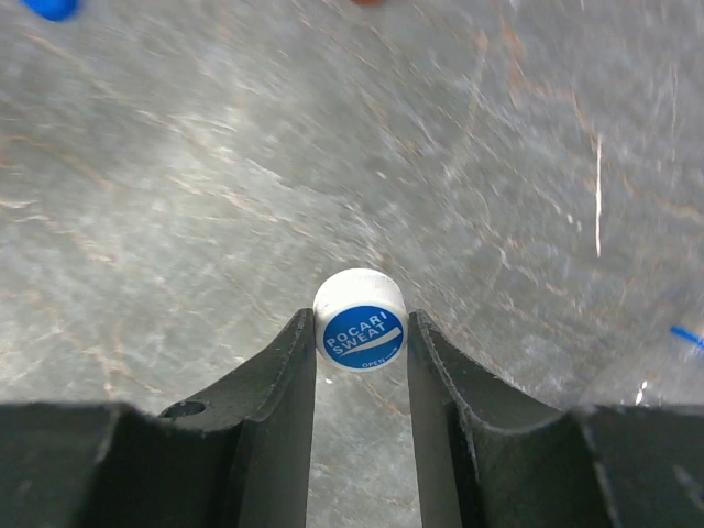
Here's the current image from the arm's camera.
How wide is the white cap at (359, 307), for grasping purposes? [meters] 0.026 meters
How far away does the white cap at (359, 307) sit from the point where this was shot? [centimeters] 13.6 centimeters
